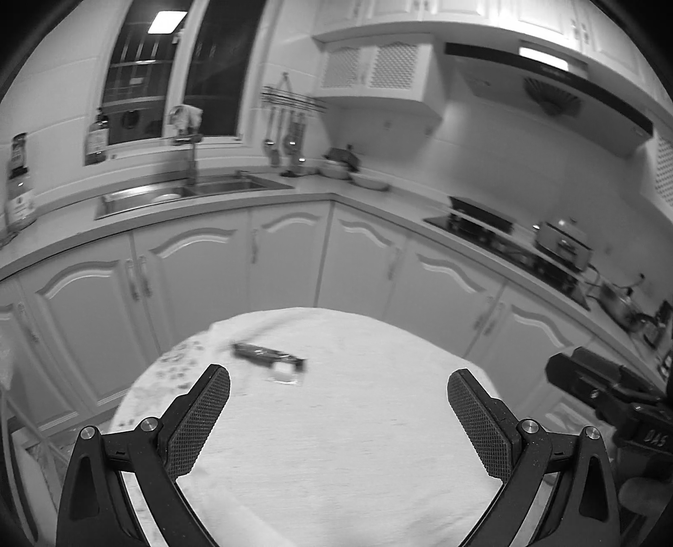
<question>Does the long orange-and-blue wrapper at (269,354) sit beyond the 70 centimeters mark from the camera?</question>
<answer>No.</answer>
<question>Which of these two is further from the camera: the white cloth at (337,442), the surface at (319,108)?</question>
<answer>It's the surface at (319,108).</answer>
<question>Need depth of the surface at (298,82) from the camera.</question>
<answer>About 123.7 centimeters from the camera.</answer>
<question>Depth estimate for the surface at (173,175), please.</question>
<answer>The camera is 101.6 centimeters from the surface at (173,175).</answer>
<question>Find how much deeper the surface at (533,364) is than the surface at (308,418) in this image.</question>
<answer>50.7 centimeters behind.</answer>
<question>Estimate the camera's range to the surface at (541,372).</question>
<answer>75.7 centimeters.</answer>
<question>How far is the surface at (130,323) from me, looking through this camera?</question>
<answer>Around 69.9 centimeters.</answer>
